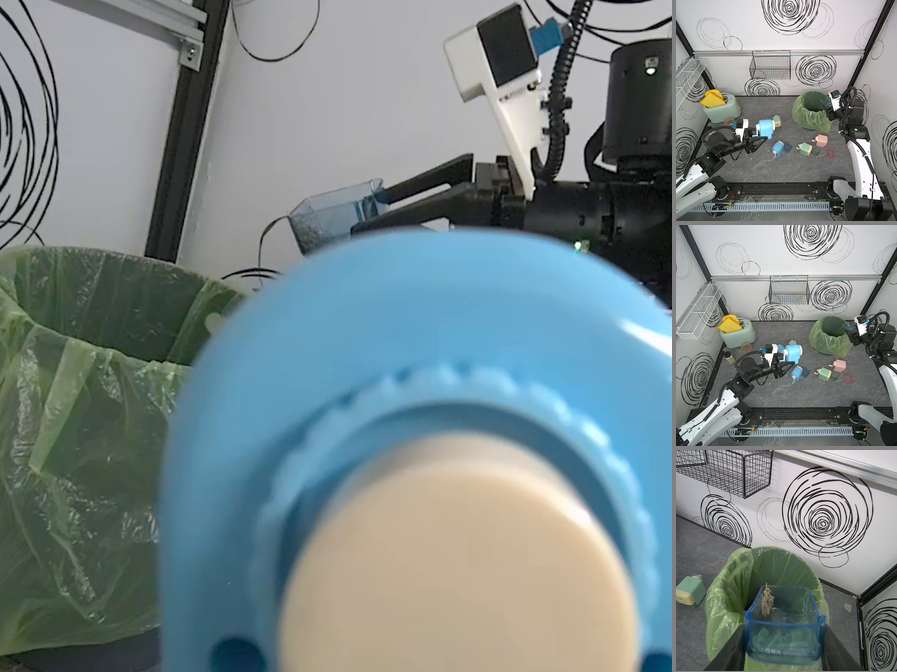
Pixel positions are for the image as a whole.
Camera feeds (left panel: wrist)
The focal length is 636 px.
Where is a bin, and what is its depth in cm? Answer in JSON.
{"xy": [40, 468], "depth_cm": 33.3}
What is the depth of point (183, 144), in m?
0.816
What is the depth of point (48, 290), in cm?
45.2
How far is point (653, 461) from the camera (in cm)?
5.9
